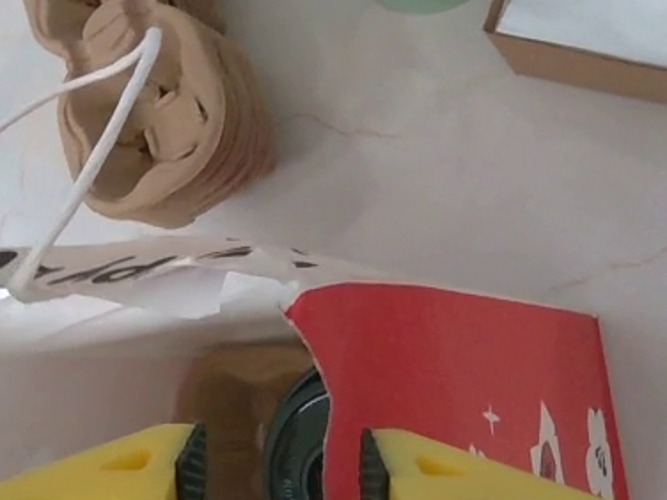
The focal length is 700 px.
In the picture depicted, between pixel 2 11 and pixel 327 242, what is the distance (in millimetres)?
396

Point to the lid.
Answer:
(298, 495)

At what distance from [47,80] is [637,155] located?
43.4 cm

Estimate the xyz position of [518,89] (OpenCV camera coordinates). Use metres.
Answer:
(0.095, -0.083, 0.362)

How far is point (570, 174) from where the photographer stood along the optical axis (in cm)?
34.5

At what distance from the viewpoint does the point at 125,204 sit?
1.170 ft

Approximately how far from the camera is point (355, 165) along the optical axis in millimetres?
399

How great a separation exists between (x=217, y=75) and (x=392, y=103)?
105 mm

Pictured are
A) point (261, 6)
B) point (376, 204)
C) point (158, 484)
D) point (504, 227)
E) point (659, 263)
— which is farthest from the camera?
point (261, 6)

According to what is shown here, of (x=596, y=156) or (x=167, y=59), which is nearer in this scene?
(x=596, y=156)

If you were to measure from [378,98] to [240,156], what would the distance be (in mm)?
92

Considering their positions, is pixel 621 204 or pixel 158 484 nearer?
pixel 158 484

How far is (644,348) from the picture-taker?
32.1 cm

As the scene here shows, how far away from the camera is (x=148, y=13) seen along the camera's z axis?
0.369 m

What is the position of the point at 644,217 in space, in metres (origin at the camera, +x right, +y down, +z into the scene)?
(0.141, -0.015, 0.328)

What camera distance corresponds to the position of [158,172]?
0.351 m

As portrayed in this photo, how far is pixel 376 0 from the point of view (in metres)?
0.404

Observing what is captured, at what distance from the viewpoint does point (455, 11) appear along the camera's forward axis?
0.383m
